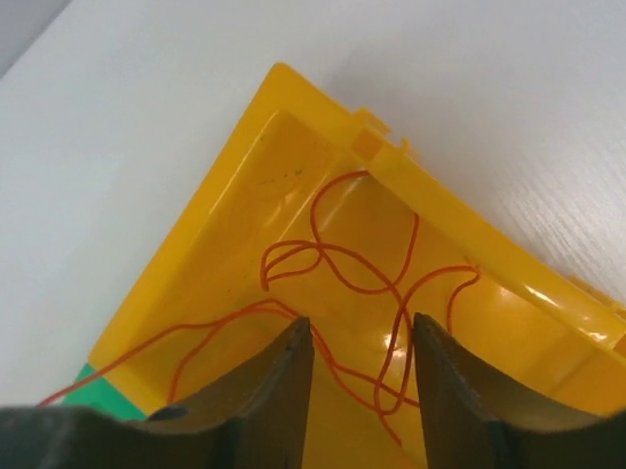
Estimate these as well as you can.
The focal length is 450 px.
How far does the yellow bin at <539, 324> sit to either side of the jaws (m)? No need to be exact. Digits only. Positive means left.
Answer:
-0.08
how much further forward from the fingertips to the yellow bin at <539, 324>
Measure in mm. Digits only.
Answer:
22
